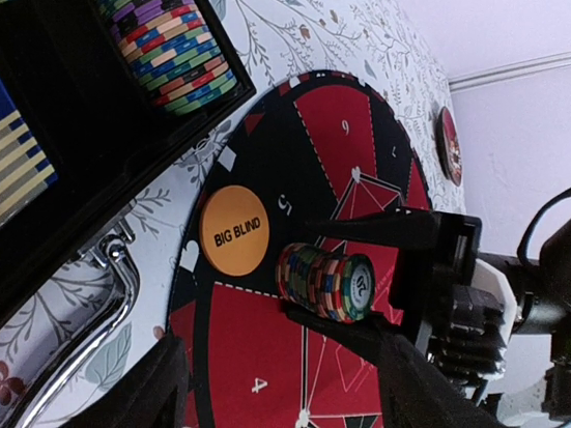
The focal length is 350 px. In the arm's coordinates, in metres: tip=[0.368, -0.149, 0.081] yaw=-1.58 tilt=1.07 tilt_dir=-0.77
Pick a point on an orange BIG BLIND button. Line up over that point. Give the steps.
Orange BIG BLIND button: at (233, 221)
Spot straight below the gripper: (145, 317)
Error right in the picture ~ 0.048 m
Error up in the picture ~ 0.048 m
Picture right, in the arm's axes = (cos(yaw), sin(yaw)) = (cos(-1.58), sin(-1.58)) = (-0.009, -1.000)
Picture up, in the arm's axes = (-sin(yaw), cos(yaw)) = (1.000, -0.009)
Move = error right * picture right + error up * picture up = 0.048 * (-0.009, -1.000) + 0.048 * (1.000, -0.009) = (0.048, -0.048) m
Target = tip + move = (0.368, -0.149) + (0.048, -0.048) = (0.416, -0.197) m
Distance to move = sqrt(0.048**2 + (-0.048)**2) = 0.068 m
Lined up before moving (within 0.02 m)? 0.068 >= 0.02, so no
